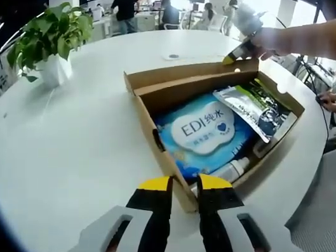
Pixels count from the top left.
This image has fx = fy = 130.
<question>How far into the scene is point <80, 57>, counting from the camera?
(A) 11.3 in (B) 6.1 in (C) 3.3 in (D) 21.1 in</question>
<answer>D</answer>
<question>I want to know how far the open shoe box at <161, 90> is from the camera.
(A) 15.0 in (B) 3.7 in (C) 1.8 in (D) 7.4 in</question>
<answer>D</answer>
<question>Is the silver sachet at <247, 110> out past 20 in from the camera?
(A) No (B) Yes</question>
<answer>A</answer>
<question>Looking at this photo, what's the depth of the blue soft pack at <202, 136>?
(A) 14.4 in (B) 7.8 in (C) 26.7 in</question>
<answer>B</answer>
<question>Checking: how far is point <236, 220> from my camera right now?
(A) 1.9 in (B) 4.1 in</question>
<answer>A</answer>
<question>Please determine how far apart the blue soft pack at <202, 136> and the silver sachet at <247, 110> are.
(A) 6.8 in (B) 1.7 in (C) 3.4 in</question>
<answer>C</answer>
<question>Order point <129, 9> and point <170, 149> by distance to the camera: which is closest?
(A) point <170, 149> (B) point <129, 9></question>
<answer>A</answer>
<question>which of point <246, 19> and point <267, 194> does the camera see from farther away
(A) point <246, 19> (B) point <267, 194></question>
<answer>A</answer>
